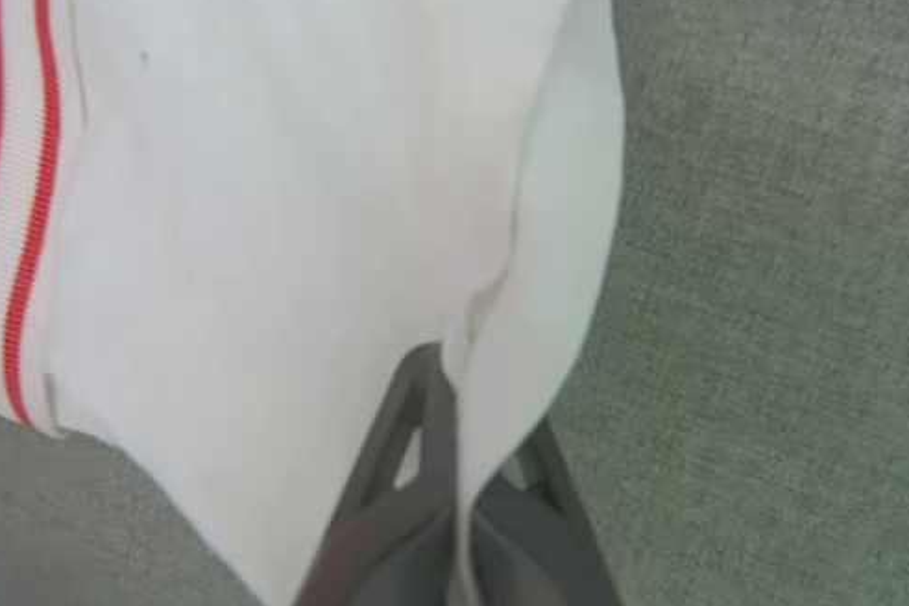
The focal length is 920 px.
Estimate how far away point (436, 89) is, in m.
0.121
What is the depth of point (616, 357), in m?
0.129
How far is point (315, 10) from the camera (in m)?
0.127
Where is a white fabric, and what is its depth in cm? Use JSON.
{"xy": [339, 189], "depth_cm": 12.6}
